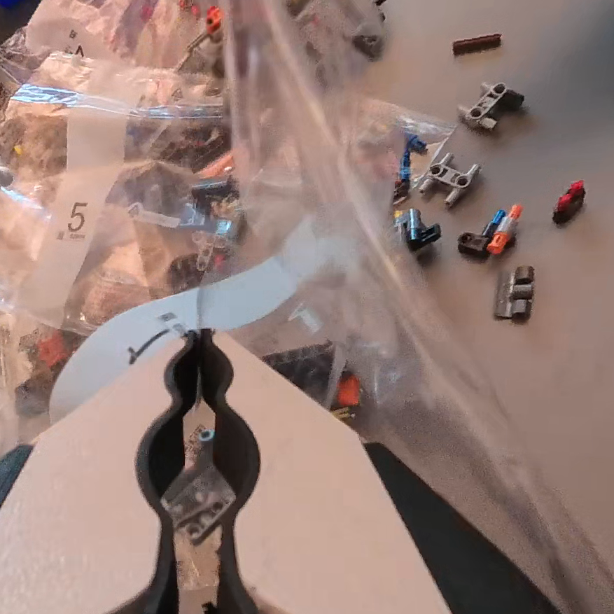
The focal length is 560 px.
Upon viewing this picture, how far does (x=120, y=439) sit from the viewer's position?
0.09m

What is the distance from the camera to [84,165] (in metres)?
0.38

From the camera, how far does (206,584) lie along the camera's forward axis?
272mm

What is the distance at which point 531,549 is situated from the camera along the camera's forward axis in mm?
249

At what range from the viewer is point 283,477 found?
8.6 cm

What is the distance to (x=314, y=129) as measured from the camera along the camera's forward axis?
36.8cm

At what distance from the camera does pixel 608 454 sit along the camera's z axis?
10.20 inches

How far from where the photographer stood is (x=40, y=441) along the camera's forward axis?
0.282ft
